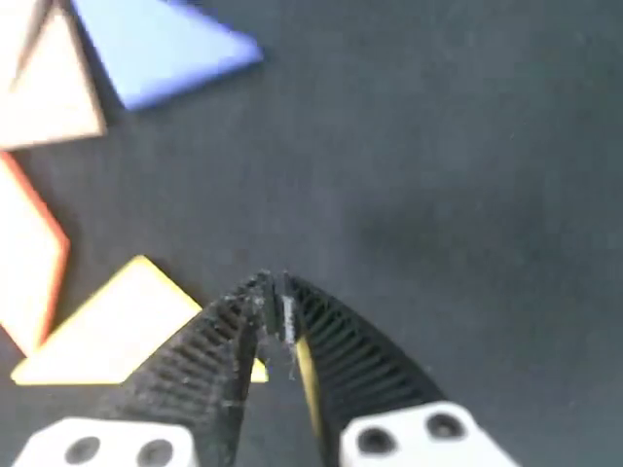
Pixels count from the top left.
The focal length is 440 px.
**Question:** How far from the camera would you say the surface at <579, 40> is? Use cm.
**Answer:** Close to 16.8 cm.

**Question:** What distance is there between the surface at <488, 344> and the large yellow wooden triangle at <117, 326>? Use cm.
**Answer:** It comes to 16.3 cm.

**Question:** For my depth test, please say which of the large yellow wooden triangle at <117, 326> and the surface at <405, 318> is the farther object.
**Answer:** The surface at <405, 318> sits farther back.

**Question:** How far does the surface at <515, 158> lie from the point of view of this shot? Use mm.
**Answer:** I'd estimate 180 mm.

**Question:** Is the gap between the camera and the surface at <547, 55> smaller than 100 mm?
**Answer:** No

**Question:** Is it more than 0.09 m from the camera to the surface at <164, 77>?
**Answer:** Yes

